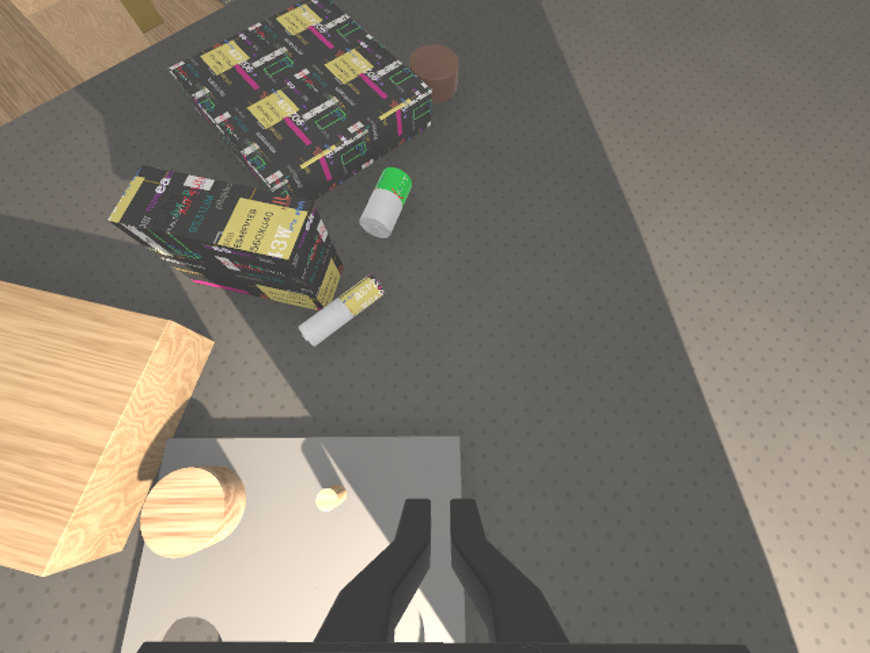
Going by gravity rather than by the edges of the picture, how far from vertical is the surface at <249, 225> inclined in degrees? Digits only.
90
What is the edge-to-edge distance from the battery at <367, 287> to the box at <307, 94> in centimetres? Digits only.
9.0
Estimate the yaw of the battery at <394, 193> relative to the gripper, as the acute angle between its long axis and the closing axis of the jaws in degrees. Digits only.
71
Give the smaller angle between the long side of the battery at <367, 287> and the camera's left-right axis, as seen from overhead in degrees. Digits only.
41
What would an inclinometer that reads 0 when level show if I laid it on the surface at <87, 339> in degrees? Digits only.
0
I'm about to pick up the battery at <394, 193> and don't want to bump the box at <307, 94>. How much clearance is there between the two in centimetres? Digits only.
2.6
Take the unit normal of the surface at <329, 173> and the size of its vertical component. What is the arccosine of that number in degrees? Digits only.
90
